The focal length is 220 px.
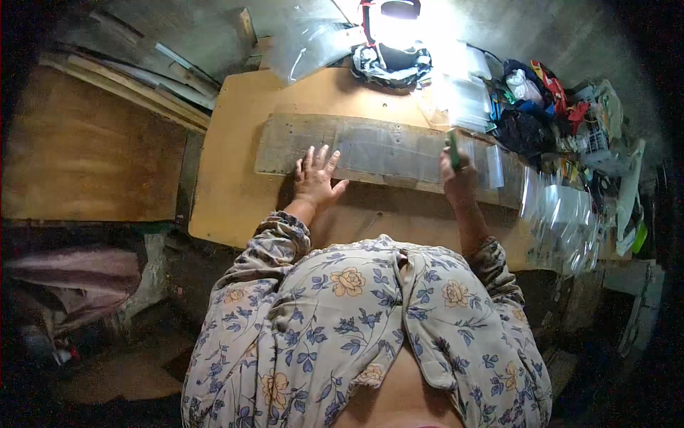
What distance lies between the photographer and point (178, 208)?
1.71 m

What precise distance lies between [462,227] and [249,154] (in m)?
0.52

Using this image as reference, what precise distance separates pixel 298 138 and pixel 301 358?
463mm

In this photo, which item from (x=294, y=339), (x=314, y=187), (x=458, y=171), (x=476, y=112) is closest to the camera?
(x=294, y=339)

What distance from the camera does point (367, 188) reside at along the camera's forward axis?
484mm

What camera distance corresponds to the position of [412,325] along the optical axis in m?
0.18

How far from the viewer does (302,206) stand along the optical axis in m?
0.42

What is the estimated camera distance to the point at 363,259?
24.6 cm

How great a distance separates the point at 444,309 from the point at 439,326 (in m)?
0.02

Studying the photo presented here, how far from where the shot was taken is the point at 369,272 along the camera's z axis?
0.733 feet

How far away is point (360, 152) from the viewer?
48.3cm

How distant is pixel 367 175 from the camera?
1.557 feet

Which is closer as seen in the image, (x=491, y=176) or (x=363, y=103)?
(x=491, y=176)

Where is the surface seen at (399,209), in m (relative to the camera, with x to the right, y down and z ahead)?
(0.140, -0.009, 0.470)

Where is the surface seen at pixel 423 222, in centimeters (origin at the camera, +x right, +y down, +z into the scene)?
(19.7, 1.9, 46.1)

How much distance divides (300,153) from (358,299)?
38.5cm

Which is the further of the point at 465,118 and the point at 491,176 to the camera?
the point at 465,118

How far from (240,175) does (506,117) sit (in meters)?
0.78

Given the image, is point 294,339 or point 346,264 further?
point 346,264

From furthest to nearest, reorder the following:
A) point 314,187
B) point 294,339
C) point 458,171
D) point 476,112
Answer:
point 476,112 > point 314,187 > point 458,171 > point 294,339

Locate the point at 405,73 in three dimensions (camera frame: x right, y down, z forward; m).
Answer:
(0.186, -0.373, 0.477)

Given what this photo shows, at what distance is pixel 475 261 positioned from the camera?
0.31 meters

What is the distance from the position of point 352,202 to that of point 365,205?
0.03m
